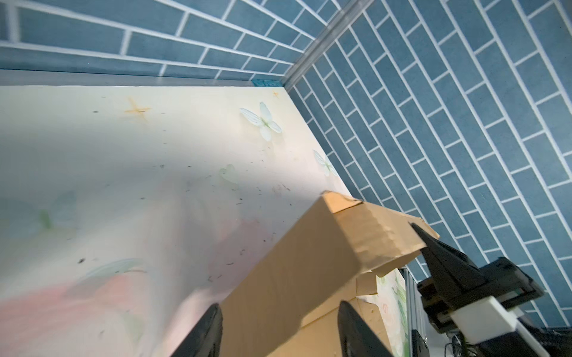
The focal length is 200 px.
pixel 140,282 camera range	18.7 centimetres
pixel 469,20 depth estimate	44.3 centimetres
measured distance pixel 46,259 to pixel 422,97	72.6 centimetres
